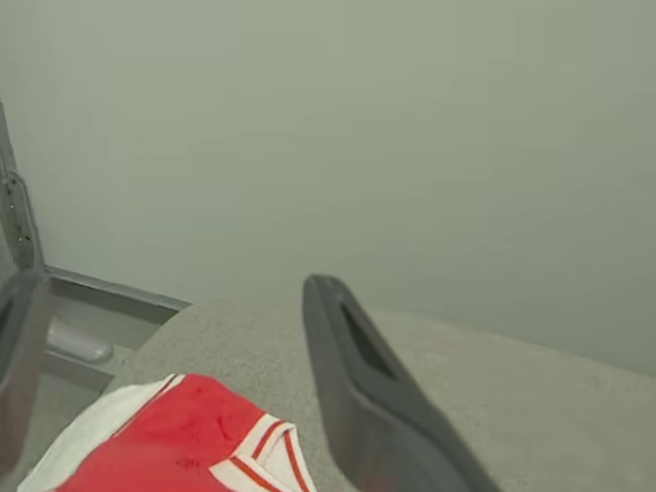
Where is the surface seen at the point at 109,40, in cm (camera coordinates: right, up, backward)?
(-23.3, 22.6, -65.6)

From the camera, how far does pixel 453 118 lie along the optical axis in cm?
62.3

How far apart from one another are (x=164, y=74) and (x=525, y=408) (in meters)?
0.473

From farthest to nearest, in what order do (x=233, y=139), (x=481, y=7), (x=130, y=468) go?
(x=233, y=139) > (x=481, y=7) > (x=130, y=468)

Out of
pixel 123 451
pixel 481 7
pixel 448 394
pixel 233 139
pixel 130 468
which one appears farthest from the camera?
pixel 233 139

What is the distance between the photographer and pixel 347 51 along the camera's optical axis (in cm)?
61.0

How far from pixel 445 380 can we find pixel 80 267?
1.976 ft

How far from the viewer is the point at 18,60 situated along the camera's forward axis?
2.279 feet

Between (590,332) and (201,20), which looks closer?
(201,20)

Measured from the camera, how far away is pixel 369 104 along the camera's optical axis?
634 mm

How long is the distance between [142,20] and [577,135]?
41.9cm

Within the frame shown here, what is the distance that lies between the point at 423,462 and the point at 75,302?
2.969 feet

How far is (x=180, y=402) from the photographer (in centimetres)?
37.0

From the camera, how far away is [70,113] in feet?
2.356

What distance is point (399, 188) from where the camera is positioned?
2.216 feet

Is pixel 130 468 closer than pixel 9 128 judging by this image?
Yes

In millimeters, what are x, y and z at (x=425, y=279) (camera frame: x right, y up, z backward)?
(99, -35, -726)

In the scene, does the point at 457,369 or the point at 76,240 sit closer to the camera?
the point at 457,369

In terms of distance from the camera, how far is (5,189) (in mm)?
779

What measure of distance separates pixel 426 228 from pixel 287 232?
0.484ft

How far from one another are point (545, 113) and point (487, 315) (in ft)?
0.740

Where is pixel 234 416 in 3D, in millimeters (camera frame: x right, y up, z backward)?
(-53, -100, -367)

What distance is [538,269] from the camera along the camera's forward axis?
688 millimetres
